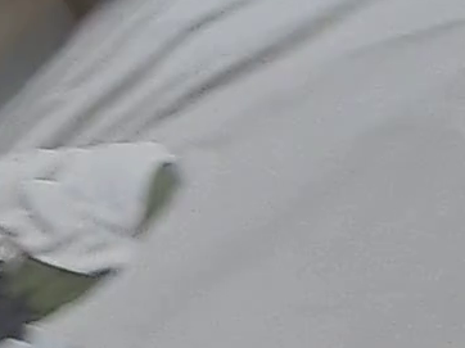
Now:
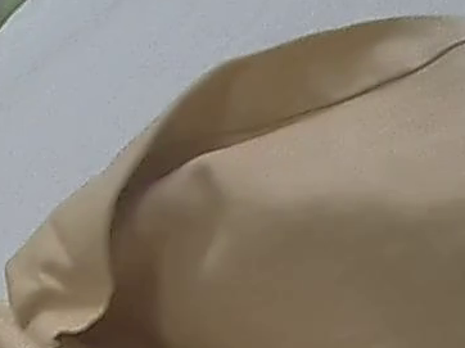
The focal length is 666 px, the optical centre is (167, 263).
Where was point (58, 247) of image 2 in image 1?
out of view
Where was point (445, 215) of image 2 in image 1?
out of view
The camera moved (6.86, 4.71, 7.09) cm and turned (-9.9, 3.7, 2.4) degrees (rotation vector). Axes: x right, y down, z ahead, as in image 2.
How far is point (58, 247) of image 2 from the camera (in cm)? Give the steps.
In image 1: out of view, so can't triangulate
Depth ≈ 15.3 cm
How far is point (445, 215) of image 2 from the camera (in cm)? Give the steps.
In image 1: out of view, so can't triangulate
Depth ≈ 9.6 cm
